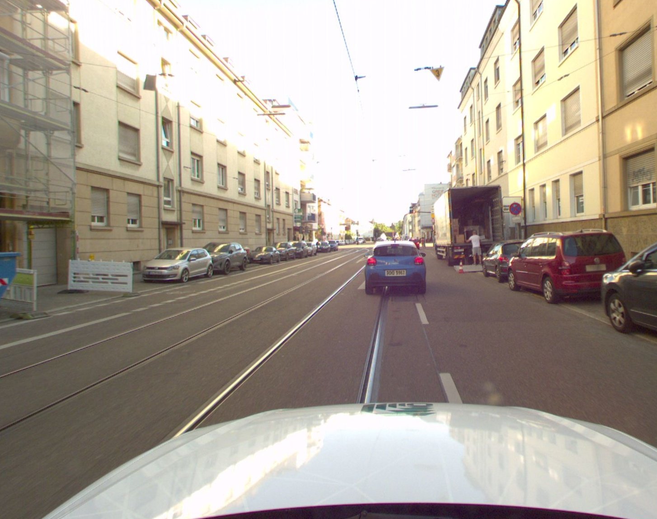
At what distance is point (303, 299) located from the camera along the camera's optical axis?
11.5m

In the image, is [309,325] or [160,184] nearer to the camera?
[309,325]

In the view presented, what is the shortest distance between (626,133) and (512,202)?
6.85 metres

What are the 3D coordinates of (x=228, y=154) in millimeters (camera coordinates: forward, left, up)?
(34700, 7404, 8035)

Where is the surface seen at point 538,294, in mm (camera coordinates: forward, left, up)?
(10864, -5524, -916)

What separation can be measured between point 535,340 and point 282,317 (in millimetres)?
4838

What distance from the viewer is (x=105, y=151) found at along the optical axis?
67.4 feet

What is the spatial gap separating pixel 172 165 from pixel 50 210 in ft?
35.7

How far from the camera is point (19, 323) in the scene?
416 inches

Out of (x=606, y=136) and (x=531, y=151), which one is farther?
(x=531, y=151)

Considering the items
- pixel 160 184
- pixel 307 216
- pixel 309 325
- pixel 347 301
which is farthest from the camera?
pixel 307 216

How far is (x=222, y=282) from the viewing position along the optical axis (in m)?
18.3

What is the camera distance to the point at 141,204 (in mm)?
23313

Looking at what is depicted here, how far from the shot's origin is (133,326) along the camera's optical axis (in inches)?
354

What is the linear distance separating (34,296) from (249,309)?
17.9ft

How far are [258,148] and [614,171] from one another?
111 ft

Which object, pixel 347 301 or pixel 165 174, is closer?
pixel 347 301

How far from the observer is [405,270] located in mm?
11335

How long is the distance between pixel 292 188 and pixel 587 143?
42379 millimetres

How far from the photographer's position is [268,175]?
45.6 metres

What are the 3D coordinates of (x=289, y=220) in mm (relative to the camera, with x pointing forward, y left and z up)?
(53520, 4255, 4657)

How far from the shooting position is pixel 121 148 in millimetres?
22133

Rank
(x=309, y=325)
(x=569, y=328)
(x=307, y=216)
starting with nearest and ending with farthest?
(x=569, y=328), (x=309, y=325), (x=307, y=216)
